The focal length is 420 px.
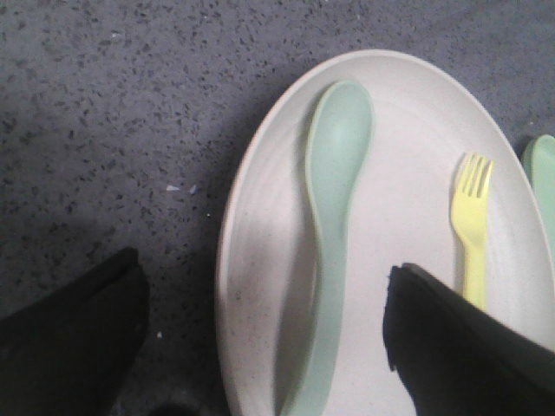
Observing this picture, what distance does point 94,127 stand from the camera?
0.16m

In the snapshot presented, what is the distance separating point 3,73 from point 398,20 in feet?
0.76

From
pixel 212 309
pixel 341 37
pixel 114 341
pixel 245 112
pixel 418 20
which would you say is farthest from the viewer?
pixel 418 20

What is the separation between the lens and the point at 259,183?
17.1 centimetres

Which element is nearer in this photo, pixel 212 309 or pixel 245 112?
pixel 212 309

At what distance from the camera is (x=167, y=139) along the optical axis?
172mm

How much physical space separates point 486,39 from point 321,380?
0.30 metres

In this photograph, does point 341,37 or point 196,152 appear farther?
point 341,37

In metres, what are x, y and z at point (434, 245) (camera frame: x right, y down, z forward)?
(0.090, 0.033, 0.246)

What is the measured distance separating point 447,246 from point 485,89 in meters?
0.15

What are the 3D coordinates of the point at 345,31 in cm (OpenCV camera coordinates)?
(3.9, -9.1, 24.7)

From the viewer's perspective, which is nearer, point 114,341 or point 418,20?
point 114,341

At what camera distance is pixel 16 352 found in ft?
0.21

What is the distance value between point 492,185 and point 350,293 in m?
0.12

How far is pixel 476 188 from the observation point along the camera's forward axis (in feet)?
0.84

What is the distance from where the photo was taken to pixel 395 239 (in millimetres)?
230

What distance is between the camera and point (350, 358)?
200mm

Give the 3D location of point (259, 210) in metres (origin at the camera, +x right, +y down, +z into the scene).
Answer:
(-0.008, 0.009, 0.176)

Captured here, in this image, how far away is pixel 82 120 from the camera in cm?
15.4

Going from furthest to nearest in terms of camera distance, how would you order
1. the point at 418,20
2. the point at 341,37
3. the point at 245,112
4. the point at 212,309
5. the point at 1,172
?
the point at 418,20
the point at 341,37
the point at 245,112
the point at 212,309
the point at 1,172

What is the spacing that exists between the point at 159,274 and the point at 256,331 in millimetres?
48

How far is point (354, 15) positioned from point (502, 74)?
170 millimetres

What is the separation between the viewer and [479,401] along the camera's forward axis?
0.245 ft
